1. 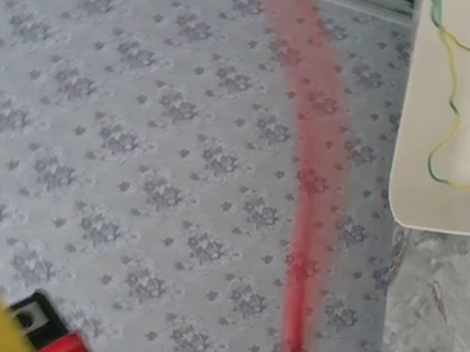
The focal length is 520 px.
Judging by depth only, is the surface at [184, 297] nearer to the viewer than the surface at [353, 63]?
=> Yes
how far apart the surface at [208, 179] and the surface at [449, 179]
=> 30.6 cm
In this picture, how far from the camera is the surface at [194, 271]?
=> 65.4 cm
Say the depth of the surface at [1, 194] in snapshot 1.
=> 63.0 cm
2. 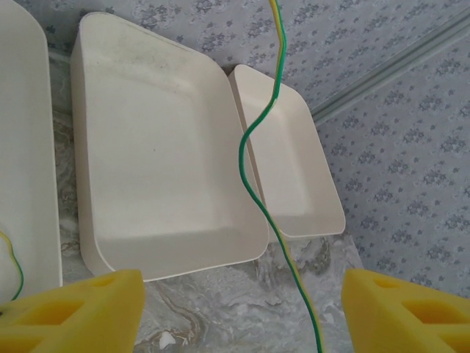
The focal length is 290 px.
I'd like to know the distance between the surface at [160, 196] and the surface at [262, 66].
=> 37.0 cm
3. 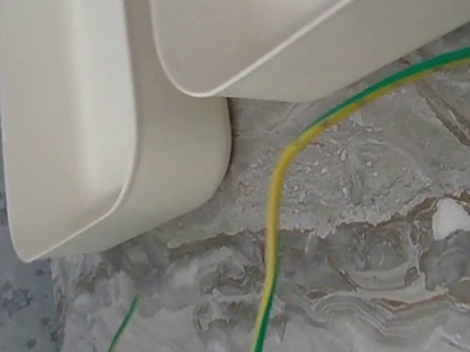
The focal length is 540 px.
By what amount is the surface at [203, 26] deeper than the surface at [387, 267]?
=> 4.6 cm
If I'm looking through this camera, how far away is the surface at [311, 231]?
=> 29.8 cm
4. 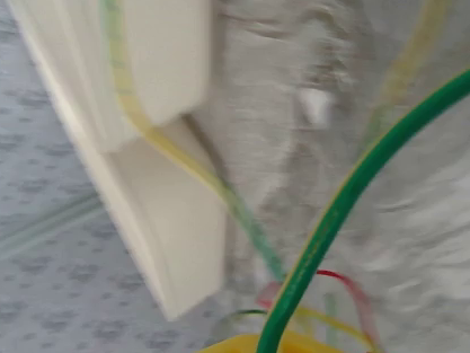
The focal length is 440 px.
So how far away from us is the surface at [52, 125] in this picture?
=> 68.6 cm
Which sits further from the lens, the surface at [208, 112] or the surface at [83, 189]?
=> The surface at [83, 189]
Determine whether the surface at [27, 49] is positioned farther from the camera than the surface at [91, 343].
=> No
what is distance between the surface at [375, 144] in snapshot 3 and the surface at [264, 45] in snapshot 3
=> 9.5 cm
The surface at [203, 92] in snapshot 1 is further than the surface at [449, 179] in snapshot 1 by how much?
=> 20.9 cm
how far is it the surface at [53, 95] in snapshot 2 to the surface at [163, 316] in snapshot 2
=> 32.3 cm
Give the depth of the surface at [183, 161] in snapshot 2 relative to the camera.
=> 48.1 cm
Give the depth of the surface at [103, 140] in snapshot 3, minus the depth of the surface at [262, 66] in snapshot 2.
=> -9.8 cm
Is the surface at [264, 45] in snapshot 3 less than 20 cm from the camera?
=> No
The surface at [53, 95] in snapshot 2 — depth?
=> 37.8 cm
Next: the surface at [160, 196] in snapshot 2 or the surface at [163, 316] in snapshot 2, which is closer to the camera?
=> The surface at [163, 316] in snapshot 2
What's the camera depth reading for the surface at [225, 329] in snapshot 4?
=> 71.6 cm
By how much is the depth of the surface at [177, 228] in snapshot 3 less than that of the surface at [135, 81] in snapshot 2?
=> 6.4 cm
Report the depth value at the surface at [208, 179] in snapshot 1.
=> 68.6 cm
